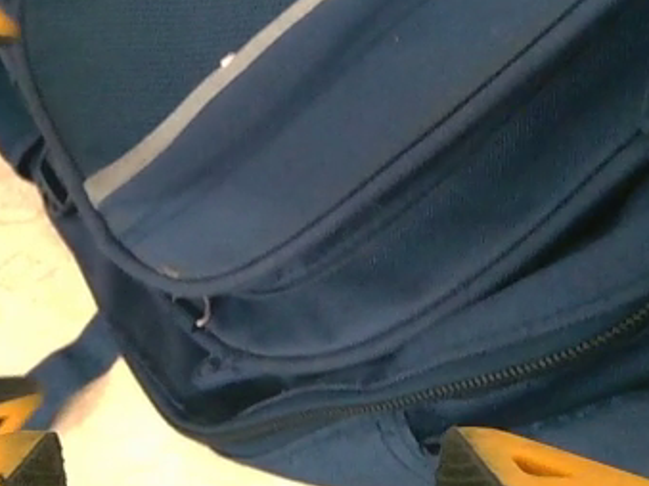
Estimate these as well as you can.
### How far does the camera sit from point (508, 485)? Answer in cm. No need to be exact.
8cm.

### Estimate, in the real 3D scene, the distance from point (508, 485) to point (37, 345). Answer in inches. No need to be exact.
13in.

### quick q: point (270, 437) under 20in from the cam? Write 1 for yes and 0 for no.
1

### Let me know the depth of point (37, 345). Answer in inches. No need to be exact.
14in.

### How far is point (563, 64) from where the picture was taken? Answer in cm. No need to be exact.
16cm.

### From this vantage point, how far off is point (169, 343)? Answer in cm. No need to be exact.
24cm.

